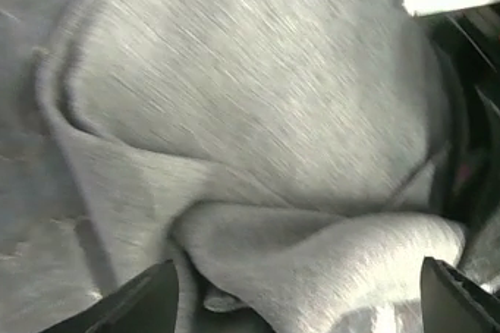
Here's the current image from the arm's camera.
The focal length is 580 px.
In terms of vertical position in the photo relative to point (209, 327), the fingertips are further up.
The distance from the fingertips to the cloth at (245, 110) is 7.6 cm.
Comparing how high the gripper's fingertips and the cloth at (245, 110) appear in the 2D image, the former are lower.
